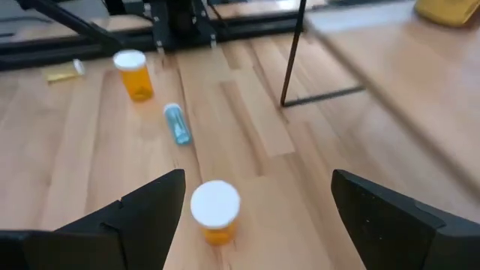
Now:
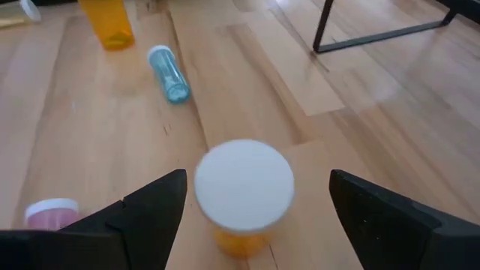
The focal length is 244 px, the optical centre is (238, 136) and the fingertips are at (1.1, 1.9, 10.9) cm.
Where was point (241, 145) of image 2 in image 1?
[216, 184]
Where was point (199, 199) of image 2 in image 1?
[193, 211]
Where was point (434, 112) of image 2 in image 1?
[355, 157]
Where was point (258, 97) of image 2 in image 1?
[237, 141]
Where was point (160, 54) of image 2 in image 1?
[172, 110]
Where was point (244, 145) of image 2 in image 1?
[217, 184]
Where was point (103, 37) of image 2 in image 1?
[131, 92]
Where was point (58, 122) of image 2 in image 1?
[104, 155]
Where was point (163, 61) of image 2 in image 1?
[173, 115]
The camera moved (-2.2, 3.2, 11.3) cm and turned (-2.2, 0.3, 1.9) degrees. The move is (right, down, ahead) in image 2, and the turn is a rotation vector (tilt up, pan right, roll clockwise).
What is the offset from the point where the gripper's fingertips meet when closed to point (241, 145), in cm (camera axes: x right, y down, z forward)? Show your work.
In image 1: (216, 184)
Lens distortion: small
With the camera's turn undone = (216, 184) rotated by (2.2, -0.3, -1.9) degrees = (216, 175)
Parallax in y = 175 - 145 = 30 px
Pixels from centre = 175 - 136 = 39 px
Depth = (focal length × move down - pixels from centre × move ahead) / parallax = (244 × 3.2 - 39 × 11.3) / 30 = (780.8 - 440.7) / 30 = 340.1 / 30 = 11.3 cm
Right of the camera = (x - centre x) × depth / focal length = (241 - 238) × 11.3 / 244 = 0.1 cm
Down from the camera = (y - centre y) × depth / focal length = (145 - 136) × 11.3 / 244 = 0.4 cm
Offset = (right, down, depth) - fingertips = (0.1, 0.4, 11.3) - (1.1, 1.9, 10.9) = (-1.0, -1.5, 0.4) cm
Between the fingers? maybe
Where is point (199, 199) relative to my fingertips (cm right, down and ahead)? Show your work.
In image 1: (193, 211)
Lens distortion: small
With the camera's turn undone = (193, 211) rotated by (2.2, -0.3, -1.9) degrees = (195, 202)
Parallax in x = 195 - 199 = -4 px, too small to triangulate
Depth by eye ≈ 10.1 cm
Right of the camera = (x - centre x) × depth / focal length = (199 - 238) × 10.1 / 244 = -1.6 cm
Down from the camera = (y - centre y) × depth / focal length = (199 - 136) × 10.1 / 244 = 2.6 cm
Offset = (right, down, depth) - fingertips = (-1.6, 2.6, 10.1) - (1.1, 1.9, 10.9) = (-2.7, 0.7, -0.8) cm
Between the fingers? maybe
